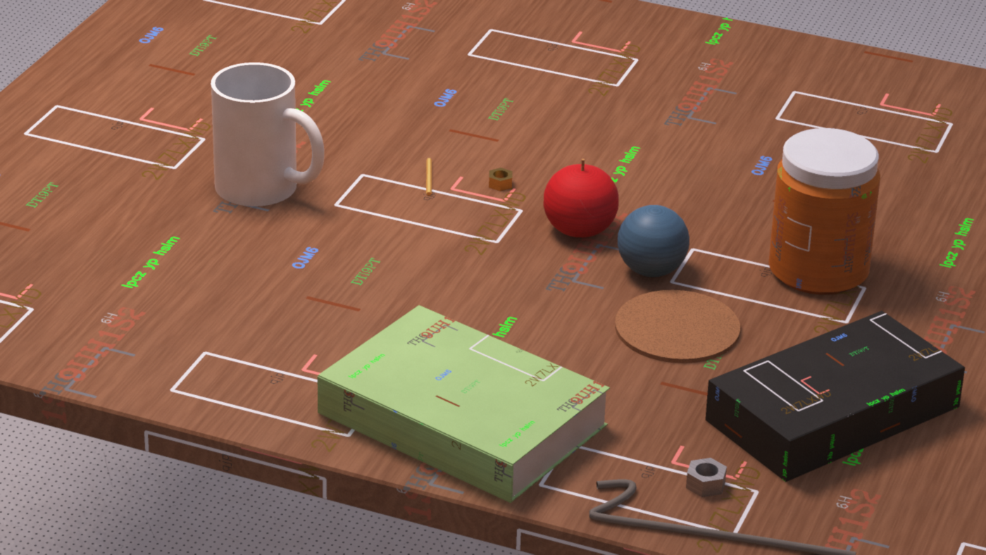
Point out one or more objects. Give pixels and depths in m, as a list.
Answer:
- coaster (677, 326): 2.067 m
- box (834, 394): 1.936 m

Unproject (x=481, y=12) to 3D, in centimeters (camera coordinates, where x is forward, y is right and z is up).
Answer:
(251.6, -1.1, 24.7)

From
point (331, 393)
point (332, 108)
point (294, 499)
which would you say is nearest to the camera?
point (331, 393)

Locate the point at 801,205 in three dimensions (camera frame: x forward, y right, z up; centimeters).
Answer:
(207.5, 23.8, 5.6)

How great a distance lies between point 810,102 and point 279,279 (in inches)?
21.43

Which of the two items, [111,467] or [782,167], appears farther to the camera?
[111,467]

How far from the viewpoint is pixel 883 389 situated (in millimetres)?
1944

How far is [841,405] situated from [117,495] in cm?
117.5

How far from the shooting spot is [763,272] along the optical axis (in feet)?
7.03

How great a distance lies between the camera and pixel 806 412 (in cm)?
191.7

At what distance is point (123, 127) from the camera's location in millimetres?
2315

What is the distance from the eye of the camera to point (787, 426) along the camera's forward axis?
1902 mm

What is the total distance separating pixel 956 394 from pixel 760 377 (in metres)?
0.15

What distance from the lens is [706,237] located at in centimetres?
218.7

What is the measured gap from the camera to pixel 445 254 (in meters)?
2.15

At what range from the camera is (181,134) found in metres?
2.31

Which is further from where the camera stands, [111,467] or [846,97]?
[111,467]

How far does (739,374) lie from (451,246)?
31.3cm
